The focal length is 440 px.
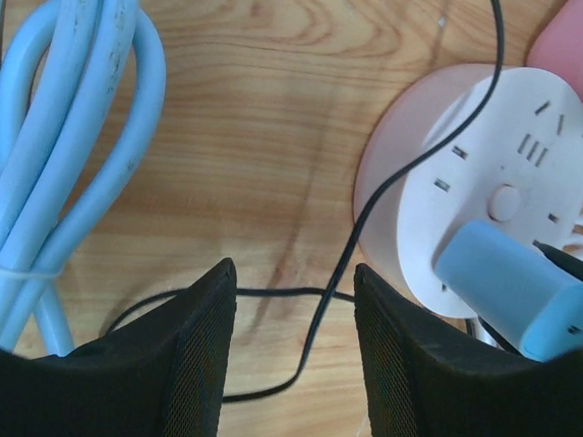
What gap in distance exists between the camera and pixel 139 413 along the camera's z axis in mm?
59

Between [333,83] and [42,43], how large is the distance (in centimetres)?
9.0

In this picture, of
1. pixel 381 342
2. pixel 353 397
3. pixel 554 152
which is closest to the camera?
pixel 381 342

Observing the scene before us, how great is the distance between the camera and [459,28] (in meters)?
0.169

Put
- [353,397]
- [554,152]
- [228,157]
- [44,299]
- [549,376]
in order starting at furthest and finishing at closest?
[353,397], [554,152], [228,157], [44,299], [549,376]

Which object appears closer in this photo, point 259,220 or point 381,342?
point 381,342

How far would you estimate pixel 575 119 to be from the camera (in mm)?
168

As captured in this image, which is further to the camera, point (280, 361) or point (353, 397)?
point (353, 397)

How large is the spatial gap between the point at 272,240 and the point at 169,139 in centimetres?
5.3

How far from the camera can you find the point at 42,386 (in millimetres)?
42

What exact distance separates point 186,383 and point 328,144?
0.342 feet

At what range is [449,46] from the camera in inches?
6.67

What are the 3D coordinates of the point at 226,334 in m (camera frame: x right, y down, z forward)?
(-0.018, 0.033, 0.124)

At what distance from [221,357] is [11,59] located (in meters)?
0.093

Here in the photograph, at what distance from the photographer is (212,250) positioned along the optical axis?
0.515ft

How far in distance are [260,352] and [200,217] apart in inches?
2.57

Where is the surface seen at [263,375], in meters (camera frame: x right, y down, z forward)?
(-0.012, 0.066, 0.185)

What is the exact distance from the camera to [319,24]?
14.6 centimetres

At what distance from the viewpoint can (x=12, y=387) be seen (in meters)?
0.038

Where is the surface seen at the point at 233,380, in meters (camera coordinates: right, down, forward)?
(-0.024, 0.066, 0.180)

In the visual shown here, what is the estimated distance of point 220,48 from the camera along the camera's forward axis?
0.445ft

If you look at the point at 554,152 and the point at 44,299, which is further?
the point at 554,152

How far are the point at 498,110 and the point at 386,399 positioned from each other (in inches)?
4.31
